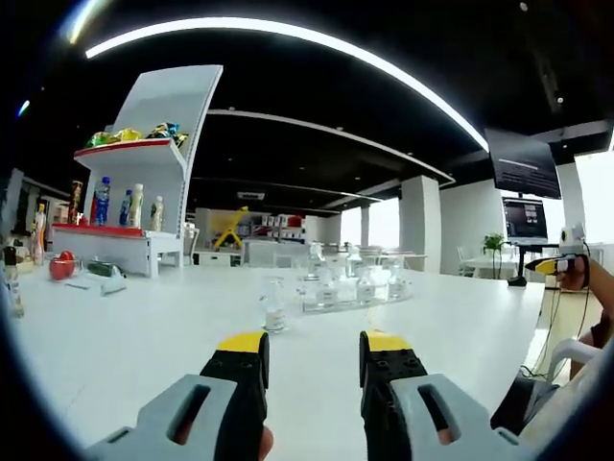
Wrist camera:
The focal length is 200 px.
Let me know the depth of the spot at pixel (389, 231). Use a full sentence. From where the picture was taken, the spot at pixel (389, 231) is about 5.49 metres away.
I want to know how far the spot at pixel (402, 80) is from the camera. Use a full sentence. The distance between the camera and the spot at pixel (402, 80) comes out to 1.49 metres.
Where along the depth axis is the spot at pixel (143, 176), counting from the camera? Use a full sentence. The spot at pixel (143, 176) sits 0.74 metres from the camera.
At what distance from the camera does the spot at pixel (391, 89) appear? Use a full sentence. The z-distance from the camera to the spot at pixel (391, 89) is 2.04 metres.
distance camera the spot at pixel (449, 121)
Use a full sentence. In camera coordinates, the spot at pixel (449, 121) has a depth of 2.36 metres.
depth of the spot at pixel (274, 338)
Use a full sentence. From the lens, the spot at pixel (274, 338) is about 0.29 metres away.
How far from the camera would you say the spot at pixel (432, 357) is? Use a full sentence. The estimated depth of the spot at pixel (432, 357) from the camera is 0.20 metres.
